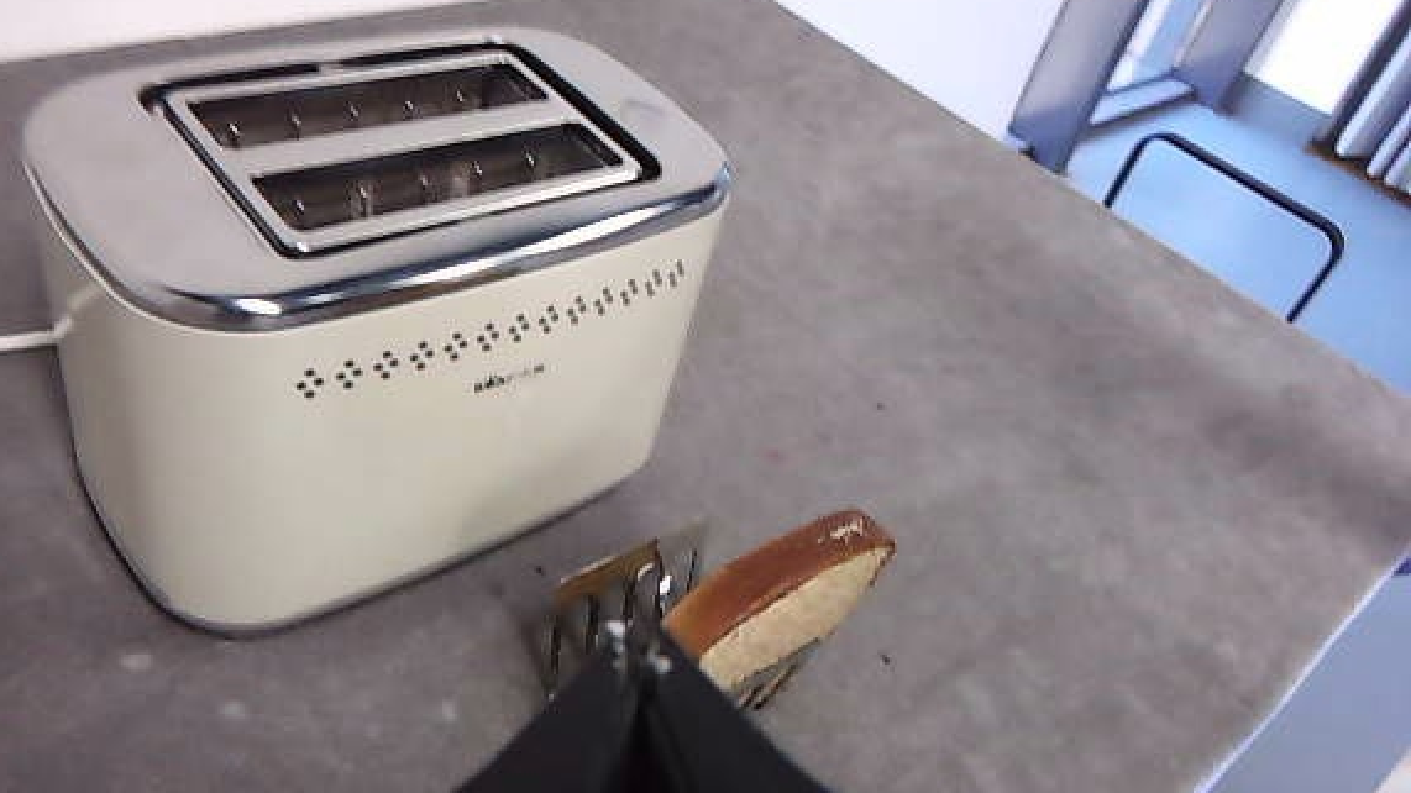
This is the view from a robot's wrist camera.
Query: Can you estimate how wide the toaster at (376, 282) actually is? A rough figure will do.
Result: 25 centimeters
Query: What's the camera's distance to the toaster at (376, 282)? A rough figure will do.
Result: 36 centimeters
